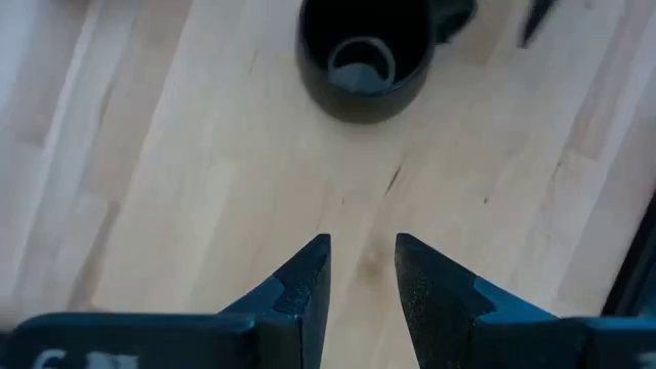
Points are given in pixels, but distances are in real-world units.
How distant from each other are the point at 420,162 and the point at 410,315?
0.773 feet

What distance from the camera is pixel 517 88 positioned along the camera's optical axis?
0.999ft

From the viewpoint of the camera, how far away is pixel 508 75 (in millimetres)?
304

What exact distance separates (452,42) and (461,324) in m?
0.30

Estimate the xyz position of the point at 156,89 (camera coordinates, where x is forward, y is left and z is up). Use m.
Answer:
(0.312, 0.165, 0.093)

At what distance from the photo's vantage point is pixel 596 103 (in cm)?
30.3

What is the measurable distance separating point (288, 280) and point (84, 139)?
34.0cm

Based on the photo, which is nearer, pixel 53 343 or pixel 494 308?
pixel 53 343

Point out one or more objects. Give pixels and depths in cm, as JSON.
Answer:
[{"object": "mug", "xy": [363, 49], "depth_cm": 30.4}]

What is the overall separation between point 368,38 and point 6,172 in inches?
14.55

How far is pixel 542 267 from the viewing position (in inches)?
12.24

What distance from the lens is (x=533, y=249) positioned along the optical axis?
310 millimetres

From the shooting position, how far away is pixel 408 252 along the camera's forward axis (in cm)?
9.0

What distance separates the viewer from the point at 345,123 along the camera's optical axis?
309 mm

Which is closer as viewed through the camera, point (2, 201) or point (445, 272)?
point (445, 272)

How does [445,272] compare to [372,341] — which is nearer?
[445,272]

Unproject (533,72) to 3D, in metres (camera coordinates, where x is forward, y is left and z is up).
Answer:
(0.303, -0.187, 0.107)

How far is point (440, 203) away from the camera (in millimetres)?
310
